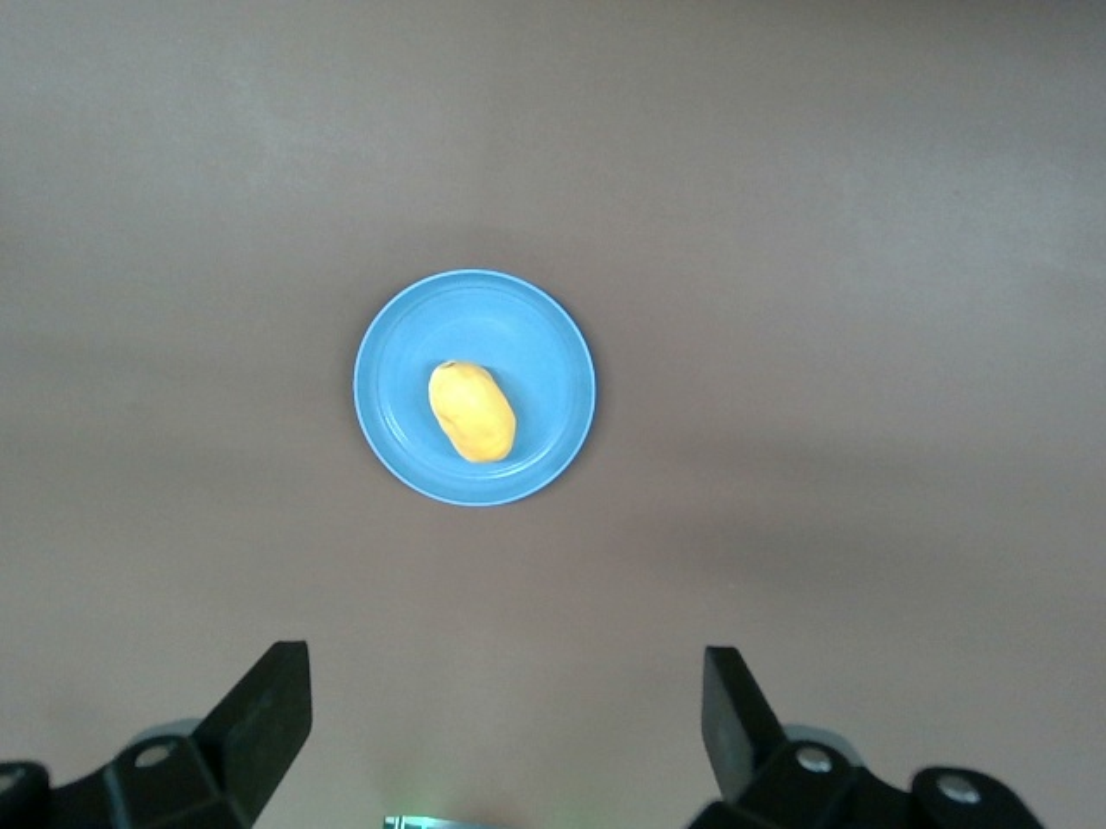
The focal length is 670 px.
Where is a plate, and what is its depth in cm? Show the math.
Pixel: (486, 318)
Endpoints: (353, 387), (595, 387)
Span in pixels = 595 - 353 = 242 px
Physical span ~ 20.0 cm
Depth = focal length * physical span / span in pixels = 670 * 20.0 / 242 = 55.4 cm
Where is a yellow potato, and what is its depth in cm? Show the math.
Pixel: (474, 413)
Endpoints: (443, 362), (501, 459)
Span in pixels = sqrt((501 - 443)**2 + (459 - 362)**2) = 113 px
Physical span ~ 8.9 cm
Depth = focal length * physical span / span in pixels = 670 * 8.9 / 113 = 52.8 cm
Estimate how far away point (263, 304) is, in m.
0.56
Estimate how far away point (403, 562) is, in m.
0.61
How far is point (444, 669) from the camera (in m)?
0.63
